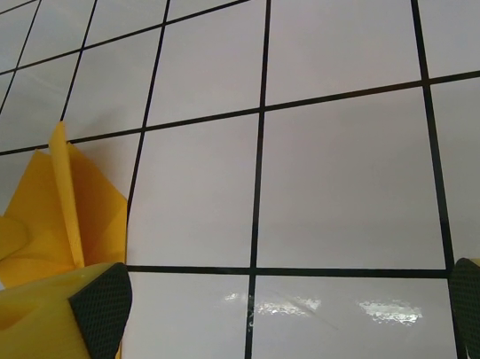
Tell me how far the end effector's fingertips are from the narrow creased orange-yellow paper plane. No need to be exact.
9 inches.
